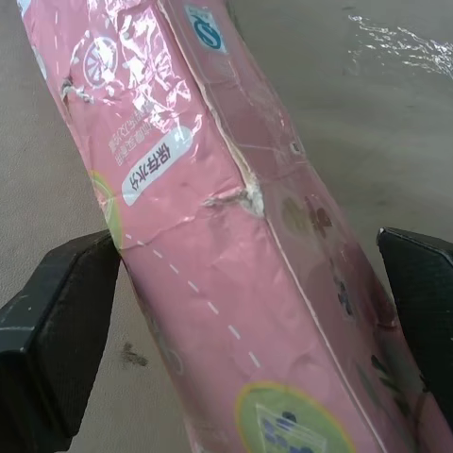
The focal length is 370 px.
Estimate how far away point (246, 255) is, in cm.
6.4
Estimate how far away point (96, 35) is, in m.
0.085
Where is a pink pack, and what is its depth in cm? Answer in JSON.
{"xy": [220, 236], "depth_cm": 6.7}
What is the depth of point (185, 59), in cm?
7.2
